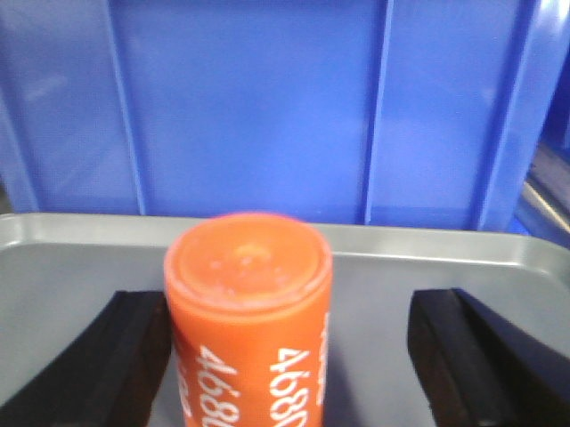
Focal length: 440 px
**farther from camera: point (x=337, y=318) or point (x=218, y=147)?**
point (x=218, y=147)

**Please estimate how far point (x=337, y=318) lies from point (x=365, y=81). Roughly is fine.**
12 cm

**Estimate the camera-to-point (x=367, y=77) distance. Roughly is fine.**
24 cm

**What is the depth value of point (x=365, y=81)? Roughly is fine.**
24 cm

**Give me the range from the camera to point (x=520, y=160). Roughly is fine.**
25 cm

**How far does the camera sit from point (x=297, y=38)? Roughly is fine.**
23 cm

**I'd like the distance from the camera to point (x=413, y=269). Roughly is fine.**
25 cm

